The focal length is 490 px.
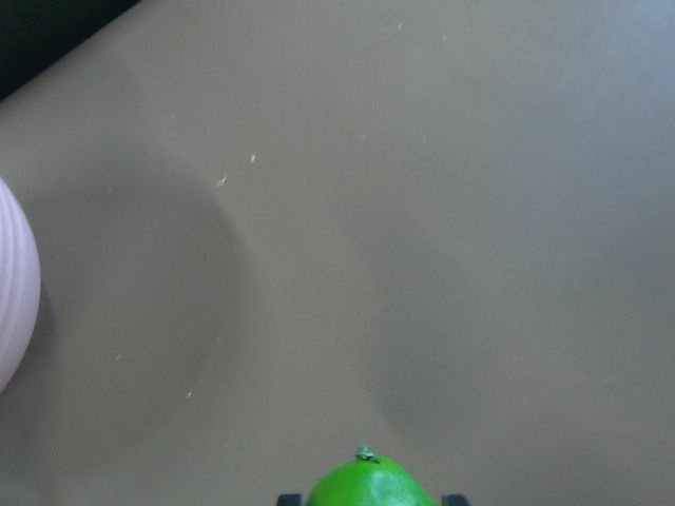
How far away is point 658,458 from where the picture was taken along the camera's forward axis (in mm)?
206

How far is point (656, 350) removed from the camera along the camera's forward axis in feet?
0.709

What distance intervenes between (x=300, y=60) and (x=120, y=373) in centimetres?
20.4

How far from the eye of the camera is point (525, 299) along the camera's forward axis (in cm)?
23.2

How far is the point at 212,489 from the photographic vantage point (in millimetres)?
239

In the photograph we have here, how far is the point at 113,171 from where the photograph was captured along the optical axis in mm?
296

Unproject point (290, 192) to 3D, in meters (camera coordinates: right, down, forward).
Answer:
(-0.026, -0.035, 0.270)

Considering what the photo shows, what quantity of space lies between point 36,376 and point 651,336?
31.4 cm

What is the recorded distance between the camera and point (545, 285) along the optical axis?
0.761 feet

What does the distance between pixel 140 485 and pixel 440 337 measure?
167 millimetres

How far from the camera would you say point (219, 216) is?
0.275m

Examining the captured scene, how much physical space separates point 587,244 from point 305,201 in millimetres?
143

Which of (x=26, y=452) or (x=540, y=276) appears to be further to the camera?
(x=26, y=452)

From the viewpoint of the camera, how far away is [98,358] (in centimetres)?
26.8

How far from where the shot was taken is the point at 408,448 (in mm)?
226

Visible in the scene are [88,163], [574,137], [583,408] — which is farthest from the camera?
[88,163]

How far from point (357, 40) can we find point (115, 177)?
16.5 cm

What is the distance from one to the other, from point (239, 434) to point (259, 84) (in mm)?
196

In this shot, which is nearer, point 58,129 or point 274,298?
point 274,298

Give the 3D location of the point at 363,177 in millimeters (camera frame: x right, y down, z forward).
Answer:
(14, -42, 264)

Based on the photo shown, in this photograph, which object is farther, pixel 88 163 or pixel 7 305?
pixel 88 163

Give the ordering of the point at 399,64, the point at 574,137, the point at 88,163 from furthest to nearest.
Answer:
the point at 88,163
the point at 399,64
the point at 574,137

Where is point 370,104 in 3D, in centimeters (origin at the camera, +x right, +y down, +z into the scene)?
(1.8, -8.4, 27.3)
